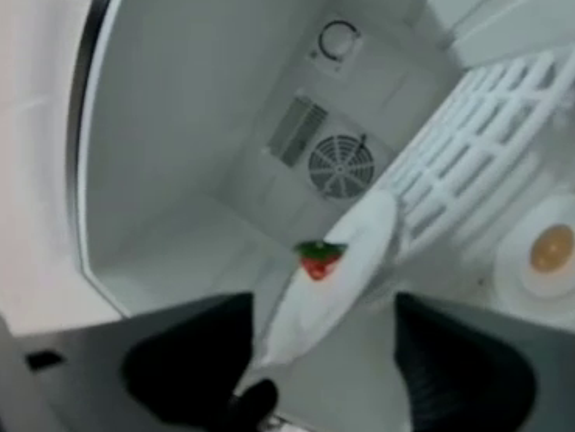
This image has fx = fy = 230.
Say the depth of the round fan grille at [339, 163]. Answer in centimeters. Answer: Estimated at 27.8 centimeters.
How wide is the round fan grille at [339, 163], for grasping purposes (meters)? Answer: Around 0.082 meters across.
